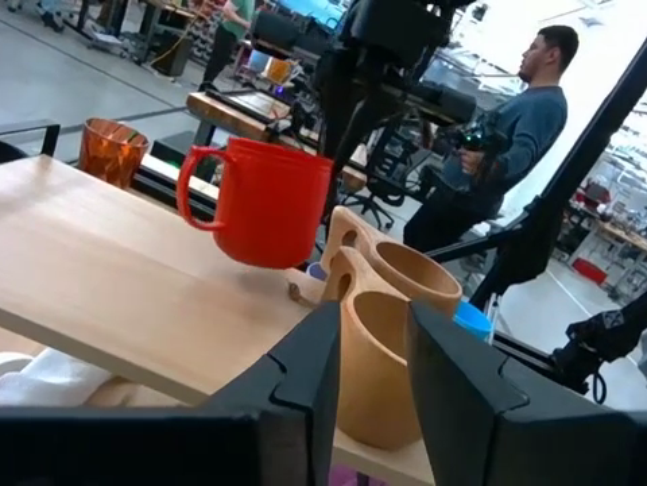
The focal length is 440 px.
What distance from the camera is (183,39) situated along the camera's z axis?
18.044ft

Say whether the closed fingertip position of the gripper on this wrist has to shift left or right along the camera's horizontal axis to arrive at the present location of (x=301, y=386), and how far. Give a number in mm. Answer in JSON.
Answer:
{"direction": "left", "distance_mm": 17}

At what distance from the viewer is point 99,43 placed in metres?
5.576

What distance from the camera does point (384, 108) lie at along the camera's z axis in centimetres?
35.1

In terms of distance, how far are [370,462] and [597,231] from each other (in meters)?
5.058

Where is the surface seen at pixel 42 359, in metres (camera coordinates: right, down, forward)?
(-0.223, 0.093, 0.351)

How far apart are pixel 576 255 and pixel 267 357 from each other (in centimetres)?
526.3

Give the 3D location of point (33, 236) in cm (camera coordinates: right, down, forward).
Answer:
(-19.5, -0.4, 29.8)

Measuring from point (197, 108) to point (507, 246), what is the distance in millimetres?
1496

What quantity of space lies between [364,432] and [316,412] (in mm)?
207

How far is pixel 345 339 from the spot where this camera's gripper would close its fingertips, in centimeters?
14.7

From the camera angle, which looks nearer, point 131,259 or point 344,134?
point 131,259

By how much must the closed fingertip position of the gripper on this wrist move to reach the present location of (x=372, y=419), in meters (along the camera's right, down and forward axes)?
(0.014, 0.080, 0.138)

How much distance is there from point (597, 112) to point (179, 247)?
0.647 meters

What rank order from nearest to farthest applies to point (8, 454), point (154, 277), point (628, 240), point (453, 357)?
point (8, 454)
point (453, 357)
point (154, 277)
point (628, 240)

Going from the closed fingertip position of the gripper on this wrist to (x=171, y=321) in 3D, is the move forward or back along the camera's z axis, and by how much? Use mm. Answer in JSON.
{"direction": "forward", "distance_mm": 175}

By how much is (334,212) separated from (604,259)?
4.870 m

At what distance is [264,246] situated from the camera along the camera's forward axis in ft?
1.085

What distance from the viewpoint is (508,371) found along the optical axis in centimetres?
6.8

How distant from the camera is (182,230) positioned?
0.396 m

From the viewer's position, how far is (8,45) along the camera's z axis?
420.0cm

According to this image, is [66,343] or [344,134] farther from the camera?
[344,134]

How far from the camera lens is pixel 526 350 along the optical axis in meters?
0.868

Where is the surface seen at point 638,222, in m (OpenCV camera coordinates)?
(3.122, -0.207, 4.177)

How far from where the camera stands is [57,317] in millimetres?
245

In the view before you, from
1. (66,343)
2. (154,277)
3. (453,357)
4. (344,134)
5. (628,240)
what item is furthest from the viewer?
(628,240)

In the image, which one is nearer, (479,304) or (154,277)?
(154,277)
